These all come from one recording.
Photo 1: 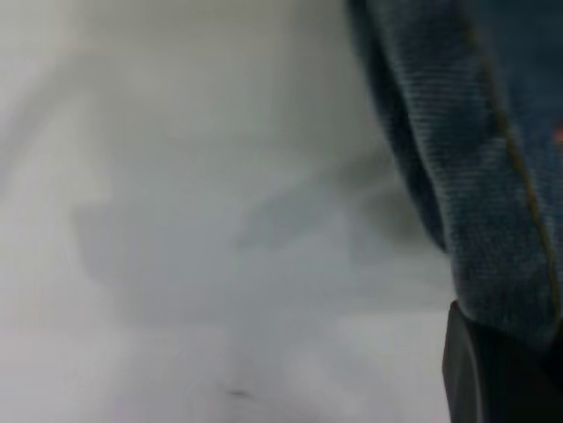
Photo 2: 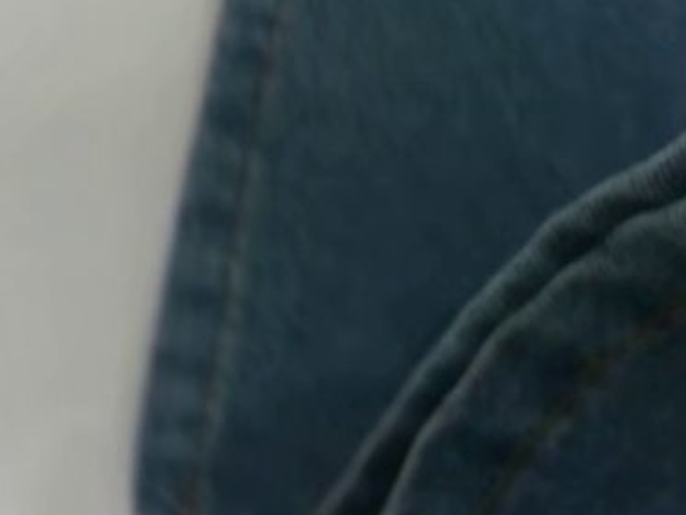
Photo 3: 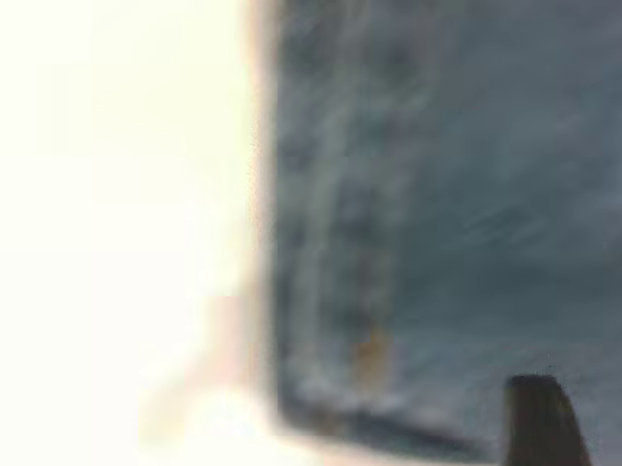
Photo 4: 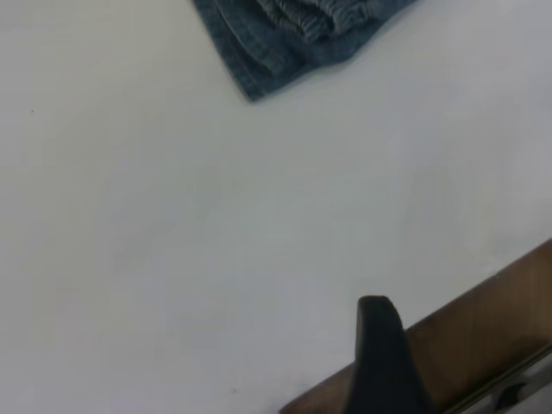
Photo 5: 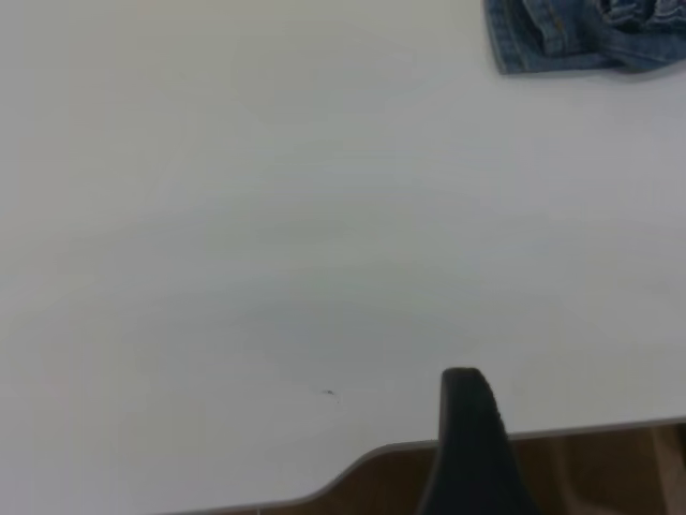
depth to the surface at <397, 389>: 37 cm
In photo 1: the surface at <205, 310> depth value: 19 cm
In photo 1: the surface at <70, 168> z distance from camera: 16 cm
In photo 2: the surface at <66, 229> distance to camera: 25 cm
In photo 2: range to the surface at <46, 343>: 25 cm
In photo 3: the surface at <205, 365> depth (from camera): 23 cm
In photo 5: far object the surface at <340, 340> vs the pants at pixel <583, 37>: the pants at pixel <583, 37>
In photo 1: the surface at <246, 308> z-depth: 19 cm
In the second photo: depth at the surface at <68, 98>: 26 cm
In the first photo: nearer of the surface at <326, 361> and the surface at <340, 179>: the surface at <340, 179>
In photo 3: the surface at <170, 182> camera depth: 23 cm
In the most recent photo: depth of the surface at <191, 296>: 40 cm
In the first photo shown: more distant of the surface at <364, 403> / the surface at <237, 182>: the surface at <364, 403>
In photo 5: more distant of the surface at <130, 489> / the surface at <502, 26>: the surface at <502, 26>
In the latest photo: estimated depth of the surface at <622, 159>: 44 cm
